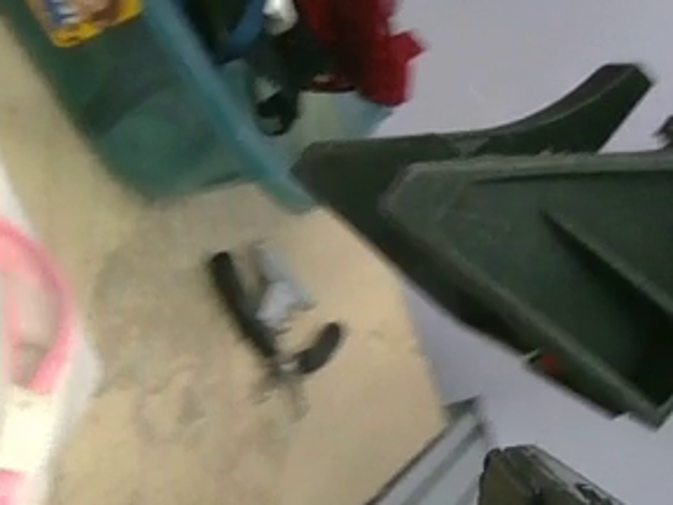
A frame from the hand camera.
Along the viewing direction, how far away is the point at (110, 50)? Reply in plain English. The point at (110, 50) sits about 40.3 cm away.
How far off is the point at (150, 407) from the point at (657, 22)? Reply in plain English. It comes to 41.6 cm.
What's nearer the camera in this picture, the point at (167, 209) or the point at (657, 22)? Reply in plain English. Should be the point at (167, 209).
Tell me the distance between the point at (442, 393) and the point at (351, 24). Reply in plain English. approx 34.3 cm
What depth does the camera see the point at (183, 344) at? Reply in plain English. Around 46.1 cm.
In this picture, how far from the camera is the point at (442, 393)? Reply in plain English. It's about 73.5 cm away.
